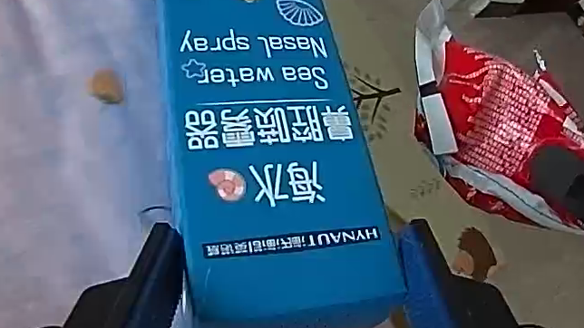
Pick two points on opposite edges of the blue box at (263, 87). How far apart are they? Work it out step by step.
Physical size ≈ 4.5 cm
Opposite edges: (166, 102), (345, 76)
Apparent size = √((345 − 166)² + (102 − 76)²) = 181 px
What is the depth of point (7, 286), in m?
0.118
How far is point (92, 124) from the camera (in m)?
0.157
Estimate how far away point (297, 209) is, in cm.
11.7
